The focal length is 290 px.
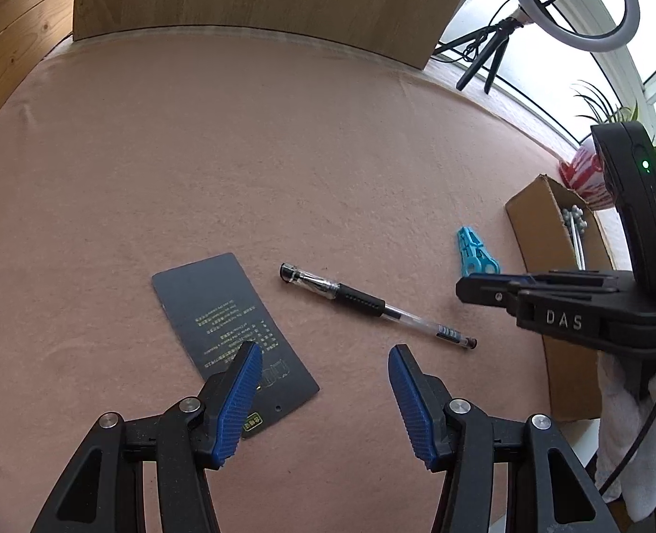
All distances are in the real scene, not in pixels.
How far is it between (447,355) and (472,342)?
1.05 inches

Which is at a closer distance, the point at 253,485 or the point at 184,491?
the point at 184,491

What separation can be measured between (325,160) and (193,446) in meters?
0.213

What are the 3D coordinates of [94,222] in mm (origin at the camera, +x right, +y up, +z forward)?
(-147, 28, 138)

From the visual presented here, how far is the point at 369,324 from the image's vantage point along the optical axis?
0.590ft

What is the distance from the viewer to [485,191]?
0.305 m

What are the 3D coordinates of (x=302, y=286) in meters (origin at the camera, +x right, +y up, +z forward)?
(-0.015, -0.012, 0.173)

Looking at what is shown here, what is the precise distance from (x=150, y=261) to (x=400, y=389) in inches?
5.70

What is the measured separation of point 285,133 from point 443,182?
163 millimetres

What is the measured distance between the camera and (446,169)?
286mm

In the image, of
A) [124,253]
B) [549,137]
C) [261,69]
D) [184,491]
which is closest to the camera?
[184,491]

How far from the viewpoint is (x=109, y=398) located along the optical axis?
108 millimetres

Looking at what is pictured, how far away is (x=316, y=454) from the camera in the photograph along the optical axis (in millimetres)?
137

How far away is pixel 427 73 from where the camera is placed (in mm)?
418

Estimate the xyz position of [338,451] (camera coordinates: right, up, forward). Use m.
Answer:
(0.006, -0.105, 0.141)

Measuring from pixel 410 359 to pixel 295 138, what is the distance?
0.192 meters

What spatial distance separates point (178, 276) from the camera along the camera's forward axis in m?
0.148

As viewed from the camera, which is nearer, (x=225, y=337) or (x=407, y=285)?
(x=225, y=337)

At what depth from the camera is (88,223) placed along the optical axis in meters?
0.136

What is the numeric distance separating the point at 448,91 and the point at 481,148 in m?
0.128

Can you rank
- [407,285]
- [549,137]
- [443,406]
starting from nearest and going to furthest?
[443,406]
[407,285]
[549,137]

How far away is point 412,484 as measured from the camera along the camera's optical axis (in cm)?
14.5

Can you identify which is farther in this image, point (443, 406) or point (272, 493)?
point (272, 493)
